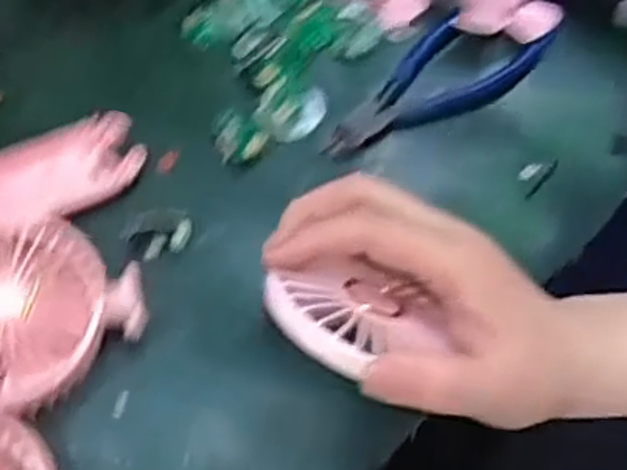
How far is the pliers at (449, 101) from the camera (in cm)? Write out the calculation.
Edge pixels: (339, 124), (549, 44)
Physical span across the view ≈ 12.6 cm
Span in the image = √((549 − 339)² + (124 − 44)²) = 225 px
Focal length ≈ 890 px
Depth = focal length × physical span ÷ span in the image = 890 × 12.6 ÷ 225 = 49.8 cm
